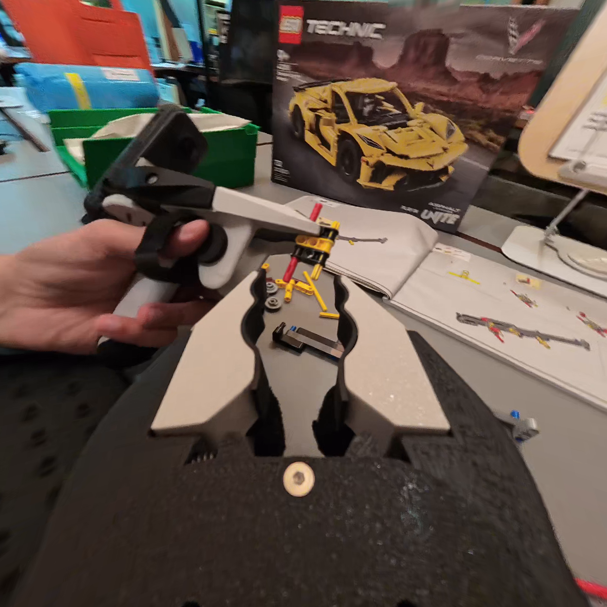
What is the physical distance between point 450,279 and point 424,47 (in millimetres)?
309

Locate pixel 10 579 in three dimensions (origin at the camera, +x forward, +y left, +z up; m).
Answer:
(0.114, 0.131, -0.123)

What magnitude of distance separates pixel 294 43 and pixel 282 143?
0.455 feet

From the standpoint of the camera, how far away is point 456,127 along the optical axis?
364mm

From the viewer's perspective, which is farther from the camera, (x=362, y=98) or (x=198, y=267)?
(x=362, y=98)

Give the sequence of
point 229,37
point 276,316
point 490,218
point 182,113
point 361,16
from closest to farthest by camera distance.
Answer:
1. point 182,113
2. point 276,316
3. point 361,16
4. point 490,218
5. point 229,37

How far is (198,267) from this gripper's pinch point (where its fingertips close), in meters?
0.069

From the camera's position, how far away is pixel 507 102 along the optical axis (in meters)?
0.329

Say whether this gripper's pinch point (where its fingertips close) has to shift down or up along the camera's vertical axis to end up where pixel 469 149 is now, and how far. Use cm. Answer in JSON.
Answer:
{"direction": "up", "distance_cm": 20.9}

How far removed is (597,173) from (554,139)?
6.7 cm

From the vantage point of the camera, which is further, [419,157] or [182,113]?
[419,157]

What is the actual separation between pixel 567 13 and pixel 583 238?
215.8 cm

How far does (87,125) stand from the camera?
0.456m

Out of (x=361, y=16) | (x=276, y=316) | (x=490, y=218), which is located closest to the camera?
(x=276, y=316)

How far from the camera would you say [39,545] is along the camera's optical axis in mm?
122

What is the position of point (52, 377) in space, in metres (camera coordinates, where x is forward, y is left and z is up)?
(0.182, 0.179, -0.053)

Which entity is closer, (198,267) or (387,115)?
(198,267)

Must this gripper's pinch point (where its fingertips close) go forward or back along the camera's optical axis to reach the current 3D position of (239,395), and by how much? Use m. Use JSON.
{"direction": "back", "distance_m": 0.083}

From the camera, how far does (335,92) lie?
41.0 cm

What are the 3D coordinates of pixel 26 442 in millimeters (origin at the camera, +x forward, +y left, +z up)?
(152, 166, -83)

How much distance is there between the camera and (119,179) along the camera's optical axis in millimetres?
157

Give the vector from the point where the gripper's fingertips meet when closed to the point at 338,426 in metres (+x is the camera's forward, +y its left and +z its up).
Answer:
(0.039, -0.027, -0.107)

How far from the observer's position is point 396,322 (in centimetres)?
9.7

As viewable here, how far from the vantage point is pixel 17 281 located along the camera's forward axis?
0.152m

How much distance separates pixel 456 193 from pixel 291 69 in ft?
1.112

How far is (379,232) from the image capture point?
0.395m

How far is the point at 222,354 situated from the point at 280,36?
21.54 inches
